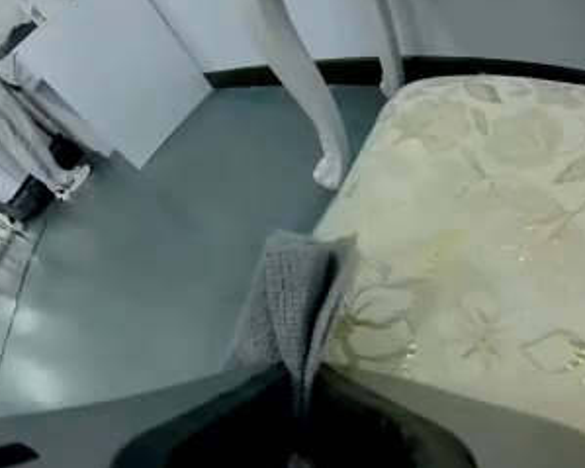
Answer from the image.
Let me know the depth of pixel (x=278, y=357). Round it. 11 centimeters
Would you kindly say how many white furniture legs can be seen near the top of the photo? There are two white furniture legs.
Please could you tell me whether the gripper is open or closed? The gripper is closed.
At what distance from the camera does the cloth located at (x=290, y=286) appear? Round it. 11 centimeters
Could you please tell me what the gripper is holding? A grey cloth
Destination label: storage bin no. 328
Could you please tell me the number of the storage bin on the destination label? Bin no. 328
